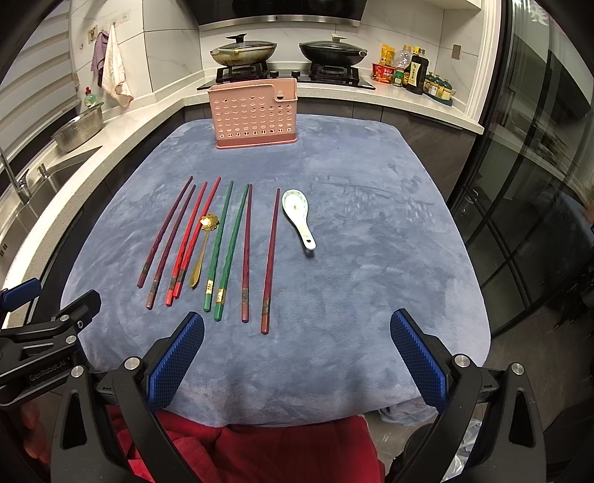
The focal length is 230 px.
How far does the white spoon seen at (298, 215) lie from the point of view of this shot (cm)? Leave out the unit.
32.9
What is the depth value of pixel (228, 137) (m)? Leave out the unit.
0.456
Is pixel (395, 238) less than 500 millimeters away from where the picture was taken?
Yes.
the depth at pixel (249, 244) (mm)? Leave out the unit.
309
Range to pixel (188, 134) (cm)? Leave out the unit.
54.3
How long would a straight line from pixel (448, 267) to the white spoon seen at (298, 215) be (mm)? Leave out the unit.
238
